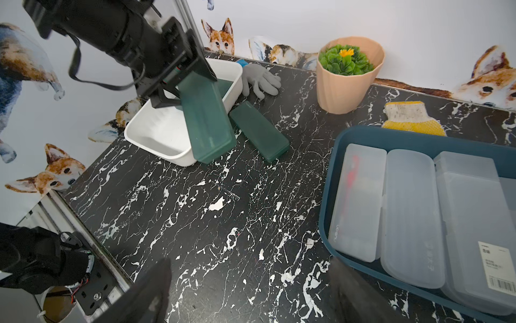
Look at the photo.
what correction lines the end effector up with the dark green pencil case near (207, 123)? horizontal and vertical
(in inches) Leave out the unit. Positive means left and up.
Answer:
(2.8, 0.5)
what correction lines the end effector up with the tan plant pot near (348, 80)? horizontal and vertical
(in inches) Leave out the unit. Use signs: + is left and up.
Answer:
(-8.0, 2.6)
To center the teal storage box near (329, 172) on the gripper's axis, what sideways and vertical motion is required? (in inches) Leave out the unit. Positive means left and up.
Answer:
(-5.7, -3.0)
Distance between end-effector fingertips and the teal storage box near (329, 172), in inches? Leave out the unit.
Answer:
11.1
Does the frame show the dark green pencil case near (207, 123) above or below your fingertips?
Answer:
above
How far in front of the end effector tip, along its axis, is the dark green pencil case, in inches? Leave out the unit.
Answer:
8.7
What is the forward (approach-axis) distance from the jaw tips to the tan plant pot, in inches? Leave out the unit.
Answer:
13.7
